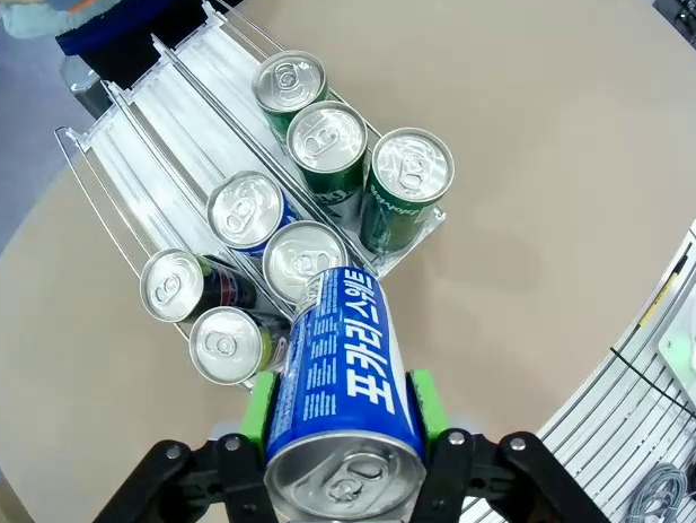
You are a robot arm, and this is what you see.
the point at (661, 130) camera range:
0.38 m
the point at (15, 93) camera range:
1.54 m
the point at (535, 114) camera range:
0.39 m
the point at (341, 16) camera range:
0.42 m
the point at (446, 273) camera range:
0.37 m
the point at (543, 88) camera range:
0.39 m
